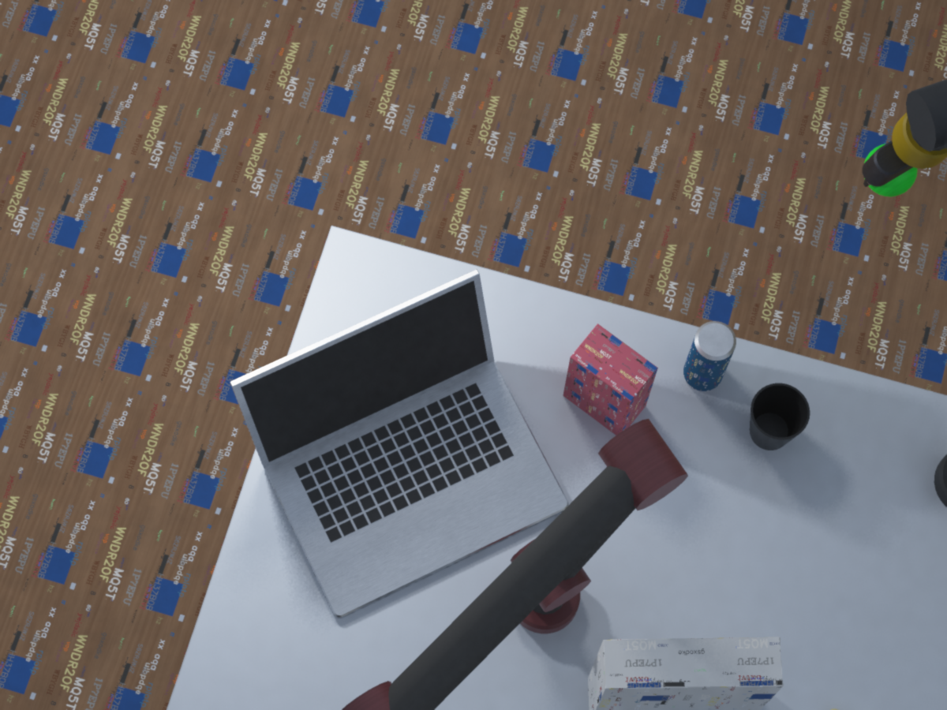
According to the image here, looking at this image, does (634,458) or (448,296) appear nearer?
(634,458)

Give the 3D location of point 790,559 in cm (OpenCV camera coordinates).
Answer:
(40.8, 26.4, 256.8)

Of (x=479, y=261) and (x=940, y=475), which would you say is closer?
(x=940, y=475)

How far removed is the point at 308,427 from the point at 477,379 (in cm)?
23.6

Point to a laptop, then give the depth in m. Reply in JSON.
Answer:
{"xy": [398, 446], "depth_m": 2.597}

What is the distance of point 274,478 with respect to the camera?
2.580 metres

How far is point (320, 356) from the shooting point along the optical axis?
244.8cm

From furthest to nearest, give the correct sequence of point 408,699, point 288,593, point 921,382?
point 921,382, point 288,593, point 408,699

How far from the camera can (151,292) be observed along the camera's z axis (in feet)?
11.093

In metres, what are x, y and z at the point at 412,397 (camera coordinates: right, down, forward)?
(-0.080, 0.056, 2.616)

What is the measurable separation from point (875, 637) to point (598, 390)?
0.474 metres

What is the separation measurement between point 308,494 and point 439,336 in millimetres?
269

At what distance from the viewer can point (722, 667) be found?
2264mm

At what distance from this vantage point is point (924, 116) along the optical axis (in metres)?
2.230

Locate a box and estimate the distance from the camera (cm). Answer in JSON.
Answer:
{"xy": [608, 380], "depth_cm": 247.6}

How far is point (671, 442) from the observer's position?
261.6cm

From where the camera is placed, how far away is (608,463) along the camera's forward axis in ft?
7.047

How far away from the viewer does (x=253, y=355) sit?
3347 mm

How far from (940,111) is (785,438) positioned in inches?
19.98
